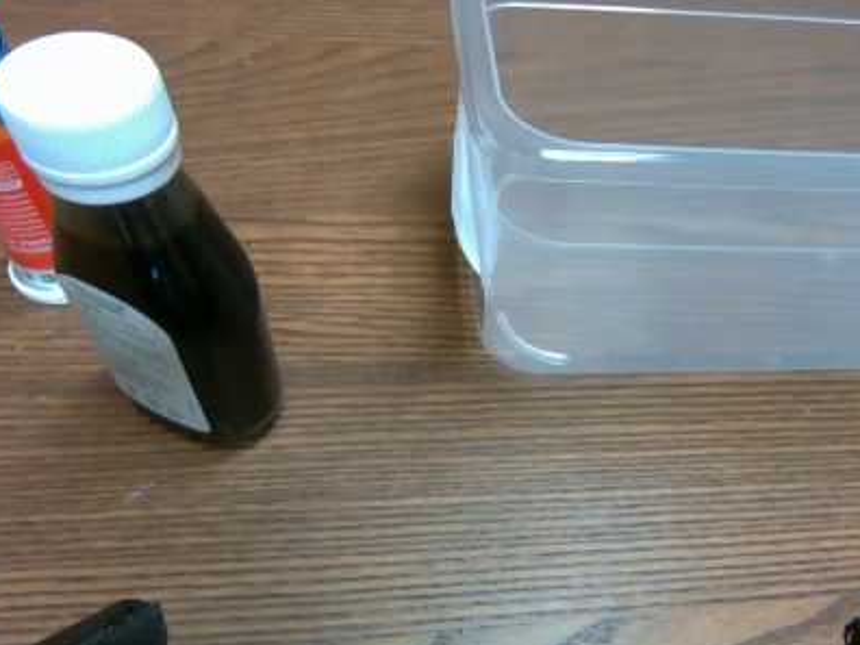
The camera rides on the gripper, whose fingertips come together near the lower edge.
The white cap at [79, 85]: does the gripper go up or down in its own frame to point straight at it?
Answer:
It's up.
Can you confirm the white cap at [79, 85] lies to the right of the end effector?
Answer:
No.
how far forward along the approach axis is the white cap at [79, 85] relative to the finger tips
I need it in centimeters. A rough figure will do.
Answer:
About 7 centimeters along the axis.
